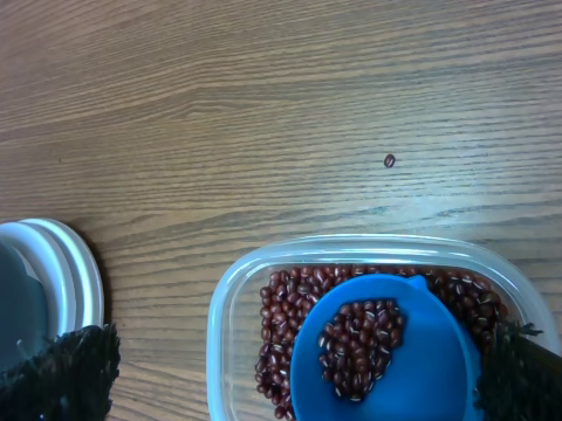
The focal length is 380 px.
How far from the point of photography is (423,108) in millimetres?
237

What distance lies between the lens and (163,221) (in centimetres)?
31.2

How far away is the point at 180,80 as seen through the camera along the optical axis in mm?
318

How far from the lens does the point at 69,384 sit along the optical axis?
7.9cm

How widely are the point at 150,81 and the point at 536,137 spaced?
0.969ft

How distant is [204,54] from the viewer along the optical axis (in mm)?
311

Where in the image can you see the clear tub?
(251,294)

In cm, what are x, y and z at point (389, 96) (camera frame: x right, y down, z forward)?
(7.2, -7.5, 24.6)

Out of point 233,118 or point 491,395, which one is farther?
point 233,118

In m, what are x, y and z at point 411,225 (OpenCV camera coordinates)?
(0.082, 0.009, 0.233)

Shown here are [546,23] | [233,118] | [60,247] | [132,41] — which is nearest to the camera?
[546,23]

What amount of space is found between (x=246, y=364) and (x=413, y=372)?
91 mm

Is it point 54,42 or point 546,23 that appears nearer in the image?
point 546,23

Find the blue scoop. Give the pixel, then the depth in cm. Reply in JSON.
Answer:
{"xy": [384, 352], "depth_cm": 20.0}

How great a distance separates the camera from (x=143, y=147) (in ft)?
1.076

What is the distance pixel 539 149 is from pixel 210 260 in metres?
0.230

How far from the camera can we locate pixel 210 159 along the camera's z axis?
0.299 meters

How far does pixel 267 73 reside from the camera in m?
0.286

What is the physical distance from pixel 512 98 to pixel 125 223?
301mm
